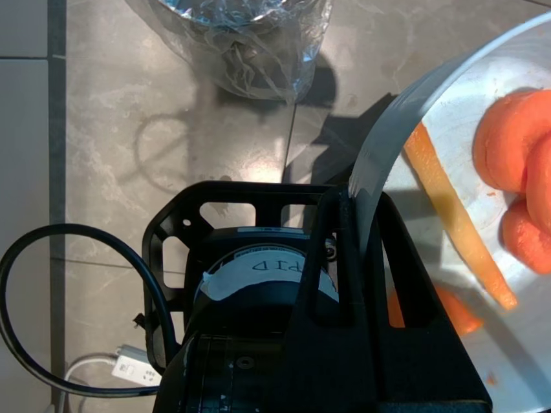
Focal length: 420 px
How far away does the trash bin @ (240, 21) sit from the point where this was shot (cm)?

40.1 cm

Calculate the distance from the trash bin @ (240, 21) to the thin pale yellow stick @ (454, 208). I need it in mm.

300 mm

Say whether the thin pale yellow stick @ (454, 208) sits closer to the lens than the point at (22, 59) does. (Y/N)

Y

